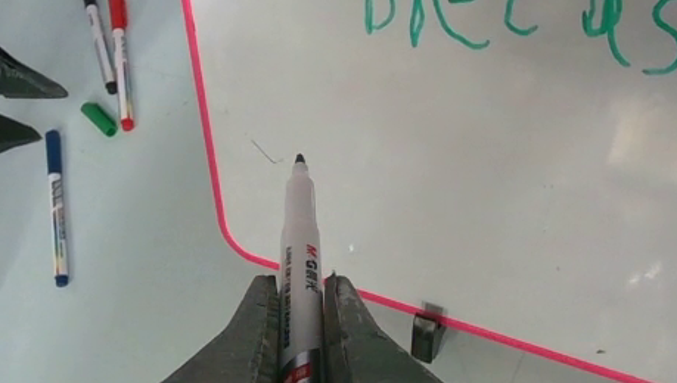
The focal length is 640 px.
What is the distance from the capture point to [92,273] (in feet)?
1.607

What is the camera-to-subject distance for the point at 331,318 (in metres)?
0.109

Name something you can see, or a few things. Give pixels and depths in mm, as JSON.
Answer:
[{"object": "blue marker", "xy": [56, 205], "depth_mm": 516}, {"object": "whiteboard", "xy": [505, 181], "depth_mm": 310}, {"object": "uncapped green marker", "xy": [298, 243], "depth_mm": 138}]

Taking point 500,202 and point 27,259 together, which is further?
point 27,259

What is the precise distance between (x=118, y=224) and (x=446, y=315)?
0.275 meters

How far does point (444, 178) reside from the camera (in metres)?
0.326

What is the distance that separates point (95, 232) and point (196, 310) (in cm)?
12.2

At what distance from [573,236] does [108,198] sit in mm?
362

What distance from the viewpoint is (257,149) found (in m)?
0.377

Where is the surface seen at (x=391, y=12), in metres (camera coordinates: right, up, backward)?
(0.024, 0.083, -0.300)

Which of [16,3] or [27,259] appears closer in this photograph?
[27,259]

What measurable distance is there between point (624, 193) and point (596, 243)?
0.029 m

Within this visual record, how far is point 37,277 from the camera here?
508mm

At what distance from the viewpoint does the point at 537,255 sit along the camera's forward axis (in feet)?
1.041

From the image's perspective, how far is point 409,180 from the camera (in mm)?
336

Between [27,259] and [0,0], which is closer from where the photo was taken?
[27,259]

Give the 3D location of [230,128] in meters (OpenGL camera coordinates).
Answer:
(-0.065, 0.037, -0.378)

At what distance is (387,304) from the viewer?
0.379m
